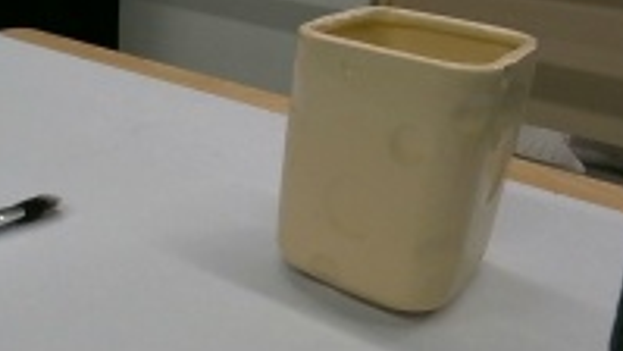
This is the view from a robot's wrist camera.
Q1. distance camera the surface at (424, 155)
A1. 25.0 centimetres

Q2. Report the depth value at the surface at (164, 299).
A2. 27.8 centimetres

Q3. How far is the surface at (424, 155) from the surface at (593, 343)?
A3. 10.9 centimetres

